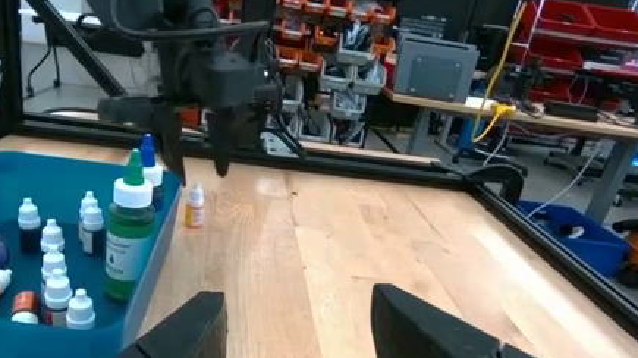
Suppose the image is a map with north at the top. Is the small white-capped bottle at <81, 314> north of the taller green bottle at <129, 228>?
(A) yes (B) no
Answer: (B)
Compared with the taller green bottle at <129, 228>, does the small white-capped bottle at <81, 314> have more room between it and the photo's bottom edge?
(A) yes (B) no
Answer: (B)
